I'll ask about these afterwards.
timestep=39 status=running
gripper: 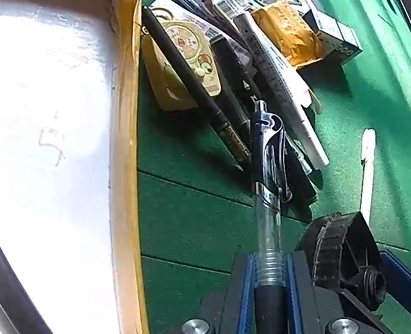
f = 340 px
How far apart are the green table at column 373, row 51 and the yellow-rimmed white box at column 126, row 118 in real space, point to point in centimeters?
43.8 cm.
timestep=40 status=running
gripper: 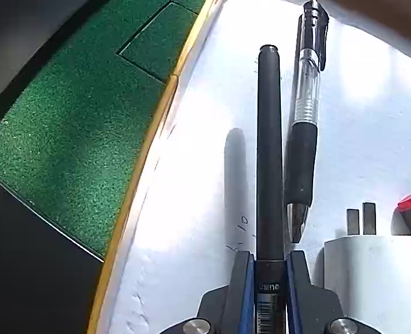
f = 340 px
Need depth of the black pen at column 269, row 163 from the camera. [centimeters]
12.2 cm.
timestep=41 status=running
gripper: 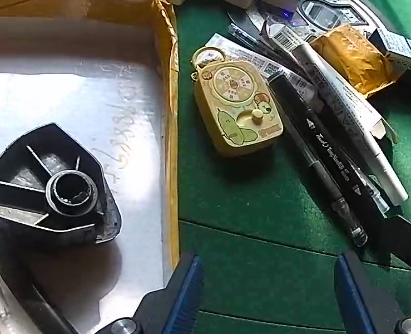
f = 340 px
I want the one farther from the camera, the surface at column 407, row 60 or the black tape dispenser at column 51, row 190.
The surface at column 407, row 60.
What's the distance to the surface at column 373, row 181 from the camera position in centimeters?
24.0 cm.
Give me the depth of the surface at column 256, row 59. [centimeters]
25.8 cm.
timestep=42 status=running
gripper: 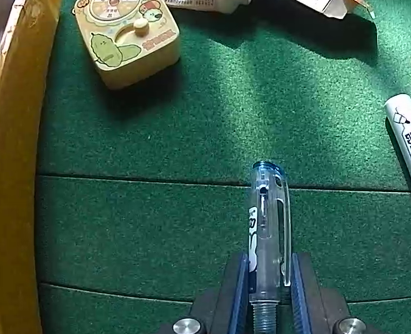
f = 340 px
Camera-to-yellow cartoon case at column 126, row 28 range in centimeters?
16.0 cm.
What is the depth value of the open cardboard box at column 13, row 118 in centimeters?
12.2 cm.
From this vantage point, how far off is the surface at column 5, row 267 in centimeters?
9.8 cm.
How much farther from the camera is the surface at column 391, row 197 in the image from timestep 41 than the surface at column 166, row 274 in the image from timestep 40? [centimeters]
10.1 cm.
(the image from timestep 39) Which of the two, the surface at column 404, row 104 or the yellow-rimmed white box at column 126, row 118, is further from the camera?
The surface at column 404, row 104.
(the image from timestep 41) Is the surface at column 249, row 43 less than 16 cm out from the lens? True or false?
False.
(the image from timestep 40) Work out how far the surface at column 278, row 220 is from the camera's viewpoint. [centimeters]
11.7 cm.
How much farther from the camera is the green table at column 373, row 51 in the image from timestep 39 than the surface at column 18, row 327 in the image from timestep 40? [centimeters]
33.6 cm.
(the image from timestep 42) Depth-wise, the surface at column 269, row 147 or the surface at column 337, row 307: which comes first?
The surface at column 337, row 307.
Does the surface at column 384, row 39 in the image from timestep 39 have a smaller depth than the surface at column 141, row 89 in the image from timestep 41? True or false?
False.
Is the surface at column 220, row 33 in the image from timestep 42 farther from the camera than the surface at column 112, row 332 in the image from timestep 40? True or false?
True.
